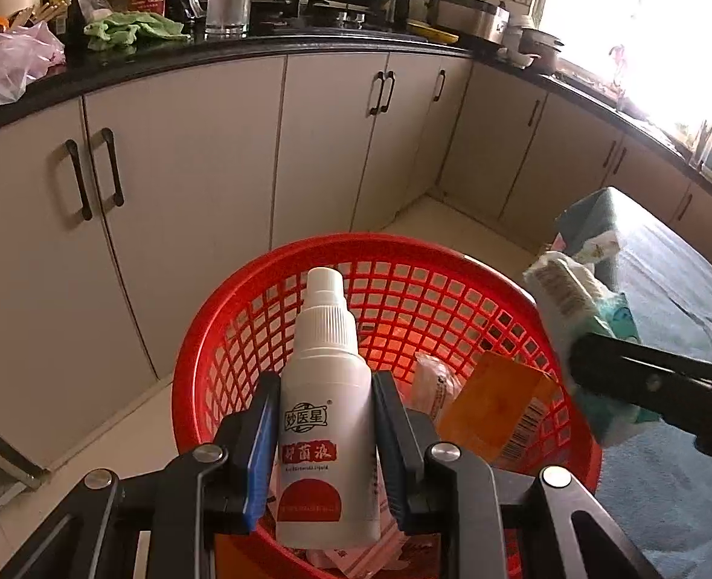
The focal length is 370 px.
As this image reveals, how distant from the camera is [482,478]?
0.230 feet

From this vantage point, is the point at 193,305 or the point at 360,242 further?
the point at 193,305

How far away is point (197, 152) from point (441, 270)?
509mm

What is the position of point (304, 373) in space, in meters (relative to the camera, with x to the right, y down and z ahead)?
(-0.015, 0.025, 0.108)

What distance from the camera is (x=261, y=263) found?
0.193 metres

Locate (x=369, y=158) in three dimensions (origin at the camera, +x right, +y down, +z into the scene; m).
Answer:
(0.047, -0.403, 1.094)

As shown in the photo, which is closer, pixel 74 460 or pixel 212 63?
pixel 212 63

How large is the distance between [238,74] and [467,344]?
1.848 ft

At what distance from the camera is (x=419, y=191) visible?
5.447ft

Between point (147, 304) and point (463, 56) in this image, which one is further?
point (463, 56)

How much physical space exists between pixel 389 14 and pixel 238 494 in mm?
1874

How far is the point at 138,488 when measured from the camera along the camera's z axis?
2.53 inches

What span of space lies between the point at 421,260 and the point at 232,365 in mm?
133

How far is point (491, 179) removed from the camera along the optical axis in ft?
5.305

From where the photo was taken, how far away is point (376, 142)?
1.073 metres

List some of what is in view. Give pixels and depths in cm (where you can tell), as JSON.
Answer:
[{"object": "orange packet", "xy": [496, 416], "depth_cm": 18.4}, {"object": "white spray bottle", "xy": [327, 428], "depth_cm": 9.7}, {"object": "red mesh basket", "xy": [390, 319]}]

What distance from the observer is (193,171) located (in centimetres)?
57.8

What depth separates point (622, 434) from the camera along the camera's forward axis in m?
0.105
